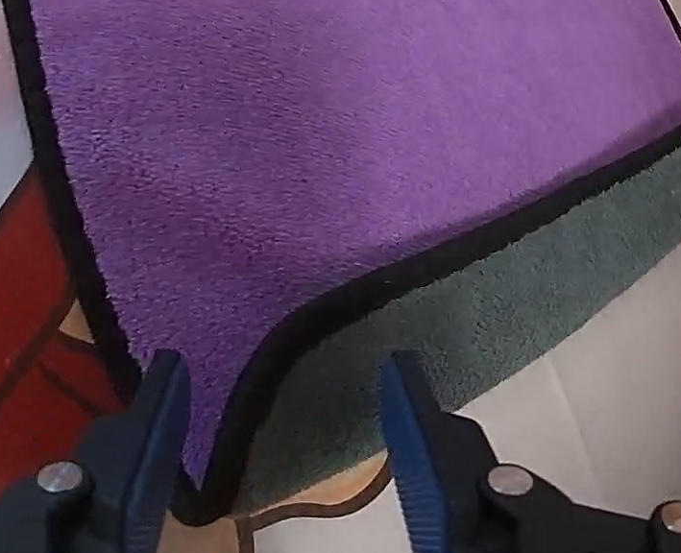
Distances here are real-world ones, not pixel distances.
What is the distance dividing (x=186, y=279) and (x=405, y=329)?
0.055 m

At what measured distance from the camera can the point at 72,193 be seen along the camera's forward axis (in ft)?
0.437

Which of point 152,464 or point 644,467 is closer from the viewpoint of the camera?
point 152,464

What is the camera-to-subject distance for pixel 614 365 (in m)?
0.200

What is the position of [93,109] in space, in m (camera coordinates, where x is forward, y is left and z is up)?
(0.137, 0.062, 0.042)

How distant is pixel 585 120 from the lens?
20.5 cm

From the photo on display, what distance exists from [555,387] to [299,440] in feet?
0.330

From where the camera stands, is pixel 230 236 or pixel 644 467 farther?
pixel 644 467

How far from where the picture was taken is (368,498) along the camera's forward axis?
0.157 metres

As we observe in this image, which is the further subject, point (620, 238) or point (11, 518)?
point (620, 238)

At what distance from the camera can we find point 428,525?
84 millimetres

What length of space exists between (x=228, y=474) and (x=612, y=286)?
14.2 cm

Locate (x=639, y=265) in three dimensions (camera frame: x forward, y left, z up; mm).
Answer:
(196, -109, 2)

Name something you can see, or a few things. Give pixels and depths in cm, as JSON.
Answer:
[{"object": "purple towel", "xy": [307, 29], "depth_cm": 16.4}]

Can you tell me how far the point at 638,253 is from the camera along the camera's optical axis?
0.194m

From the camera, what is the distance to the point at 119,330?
0.437 feet

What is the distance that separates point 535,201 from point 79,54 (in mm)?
141

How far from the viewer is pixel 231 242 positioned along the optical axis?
0.480 feet
